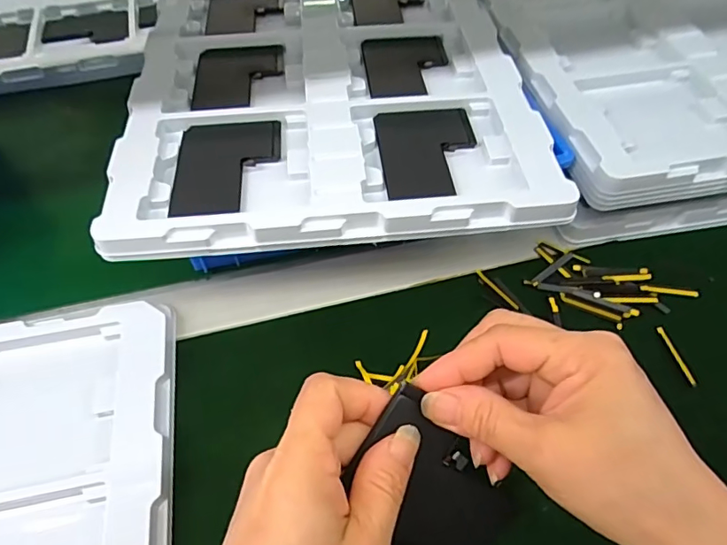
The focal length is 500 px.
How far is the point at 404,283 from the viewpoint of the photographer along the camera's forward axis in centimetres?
35.4

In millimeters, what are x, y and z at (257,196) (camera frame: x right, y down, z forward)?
(-65, -46, 305)

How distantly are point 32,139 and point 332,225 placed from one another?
1.219 feet

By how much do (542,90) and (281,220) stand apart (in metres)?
0.235

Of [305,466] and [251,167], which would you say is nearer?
[305,466]

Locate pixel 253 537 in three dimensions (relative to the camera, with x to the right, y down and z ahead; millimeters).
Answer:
(-39, 93, 176)

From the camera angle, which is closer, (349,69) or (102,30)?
(349,69)

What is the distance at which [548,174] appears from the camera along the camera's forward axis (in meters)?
0.304

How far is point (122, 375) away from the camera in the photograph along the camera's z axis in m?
0.301

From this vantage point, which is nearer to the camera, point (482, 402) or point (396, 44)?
point (482, 402)

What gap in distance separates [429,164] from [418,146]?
1.8 centimetres

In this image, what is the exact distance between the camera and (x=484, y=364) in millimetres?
212

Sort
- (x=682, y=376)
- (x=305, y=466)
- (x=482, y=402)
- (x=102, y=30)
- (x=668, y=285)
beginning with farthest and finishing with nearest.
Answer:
(x=102, y=30)
(x=668, y=285)
(x=682, y=376)
(x=482, y=402)
(x=305, y=466)

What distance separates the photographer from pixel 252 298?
35.3 cm

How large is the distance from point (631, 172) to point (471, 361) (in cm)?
19.5

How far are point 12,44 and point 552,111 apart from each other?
535 millimetres

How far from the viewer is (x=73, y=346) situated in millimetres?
318

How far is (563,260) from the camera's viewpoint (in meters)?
0.362

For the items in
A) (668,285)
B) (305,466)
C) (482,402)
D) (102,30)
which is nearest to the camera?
(305,466)

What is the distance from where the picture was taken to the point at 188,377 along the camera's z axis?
1.041ft

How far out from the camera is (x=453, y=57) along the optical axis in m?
0.399

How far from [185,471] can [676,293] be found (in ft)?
1.103

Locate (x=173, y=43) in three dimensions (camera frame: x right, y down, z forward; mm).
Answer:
(-152, -183, 400)
